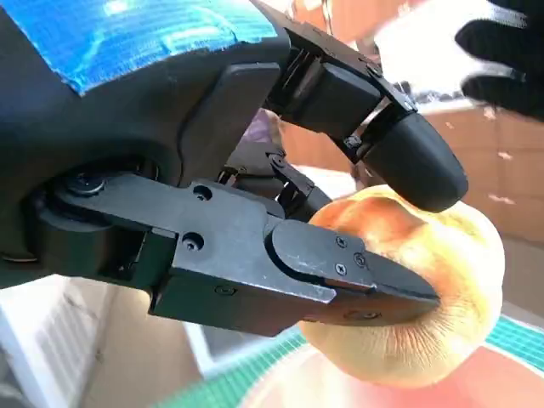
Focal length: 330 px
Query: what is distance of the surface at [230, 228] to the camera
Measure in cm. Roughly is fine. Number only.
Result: 7
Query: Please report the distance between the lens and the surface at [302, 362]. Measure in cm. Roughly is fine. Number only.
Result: 26
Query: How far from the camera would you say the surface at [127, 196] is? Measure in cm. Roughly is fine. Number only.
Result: 6
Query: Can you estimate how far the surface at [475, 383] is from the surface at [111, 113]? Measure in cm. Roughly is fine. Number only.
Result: 29
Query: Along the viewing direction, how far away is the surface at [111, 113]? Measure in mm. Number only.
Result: 55
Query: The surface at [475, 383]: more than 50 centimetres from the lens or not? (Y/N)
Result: N.
